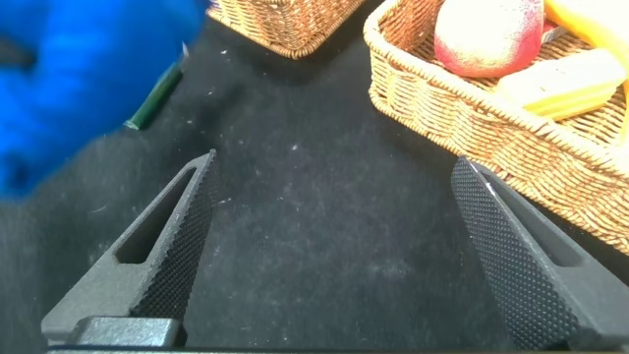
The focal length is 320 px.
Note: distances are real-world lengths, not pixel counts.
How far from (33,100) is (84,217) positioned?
0.14 metres

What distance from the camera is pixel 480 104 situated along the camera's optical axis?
18.2cm

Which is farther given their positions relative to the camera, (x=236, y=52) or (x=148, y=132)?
(x=236, y=52)

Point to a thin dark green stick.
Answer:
(153,98)

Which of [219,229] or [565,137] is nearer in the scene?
[565,137]

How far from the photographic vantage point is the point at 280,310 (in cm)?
21.7

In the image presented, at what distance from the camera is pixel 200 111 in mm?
318

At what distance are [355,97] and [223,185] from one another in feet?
0.45

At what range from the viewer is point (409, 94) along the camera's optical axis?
22.9 cm

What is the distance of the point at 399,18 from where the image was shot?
0.788ft

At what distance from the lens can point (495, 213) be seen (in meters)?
0.09

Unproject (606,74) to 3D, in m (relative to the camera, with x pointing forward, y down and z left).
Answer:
(0.198, -0.066, -0.185)

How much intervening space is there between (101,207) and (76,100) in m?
0.13

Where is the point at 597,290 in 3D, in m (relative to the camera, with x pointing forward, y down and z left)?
(0.069, 0.024, -0.063)

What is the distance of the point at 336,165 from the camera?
0.844 feet

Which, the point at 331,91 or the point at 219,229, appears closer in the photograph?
the point at 219,229

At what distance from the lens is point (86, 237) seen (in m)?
0.28

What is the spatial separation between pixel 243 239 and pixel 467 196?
0.580 ft
